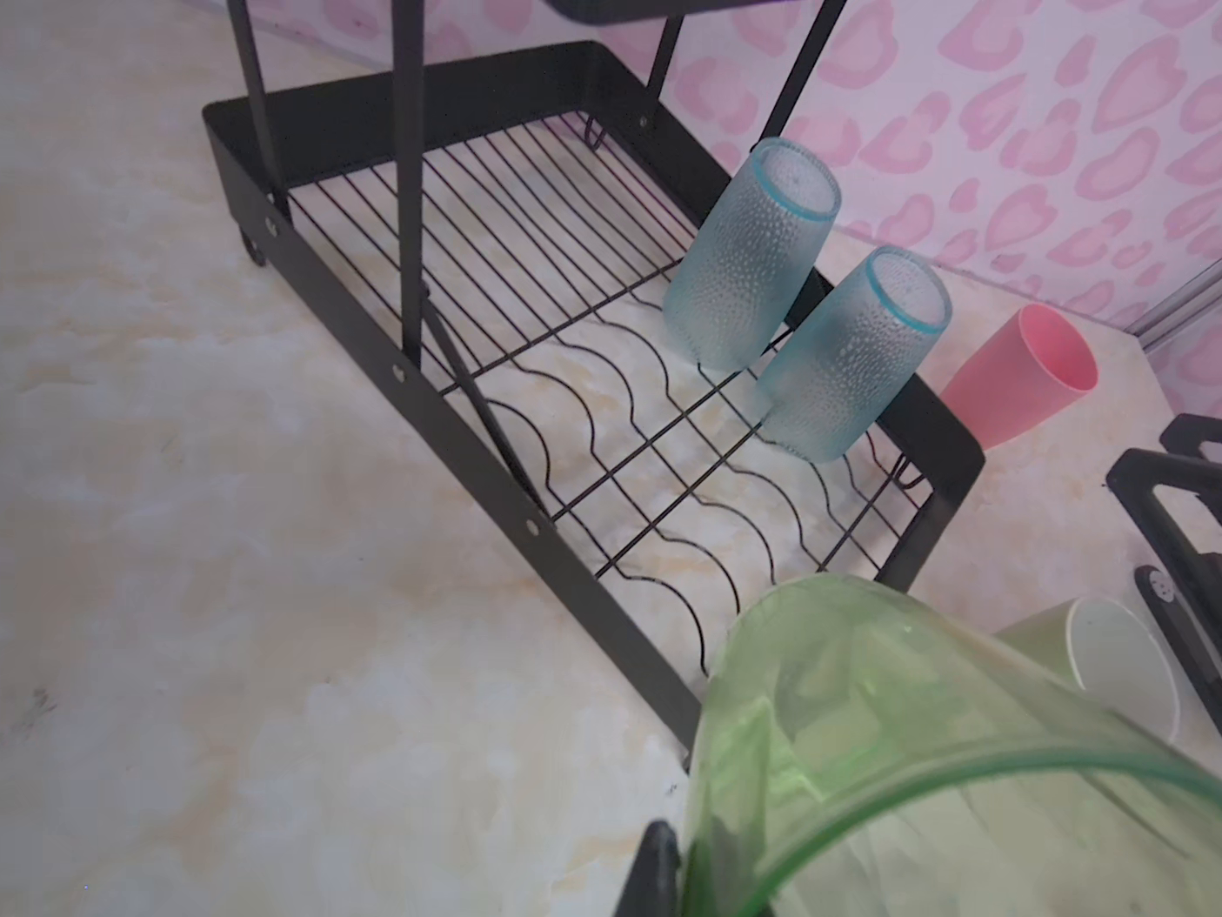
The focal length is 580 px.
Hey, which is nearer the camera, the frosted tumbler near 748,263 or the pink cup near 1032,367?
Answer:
Should be the frosted tumbler.
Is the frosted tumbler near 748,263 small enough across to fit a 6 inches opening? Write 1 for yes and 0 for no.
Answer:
1
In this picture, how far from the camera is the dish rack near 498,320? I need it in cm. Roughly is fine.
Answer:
Roughly 36 centimetres.
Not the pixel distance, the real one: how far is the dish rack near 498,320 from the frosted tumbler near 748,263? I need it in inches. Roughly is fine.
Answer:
roughly 6 inches
